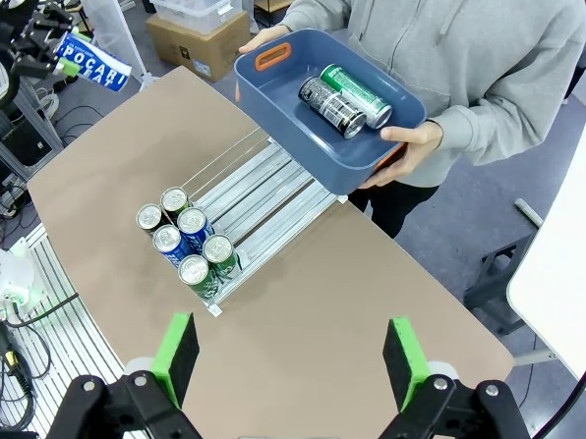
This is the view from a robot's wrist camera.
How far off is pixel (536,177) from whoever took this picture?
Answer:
1.88 meters.
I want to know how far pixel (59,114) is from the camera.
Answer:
2.06 meters.
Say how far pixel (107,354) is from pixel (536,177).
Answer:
2.39 meters.
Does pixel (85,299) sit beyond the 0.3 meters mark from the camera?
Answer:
Yes.
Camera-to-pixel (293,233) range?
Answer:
0.74 meters.
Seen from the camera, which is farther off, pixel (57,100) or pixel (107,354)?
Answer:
Pixel (57,100).
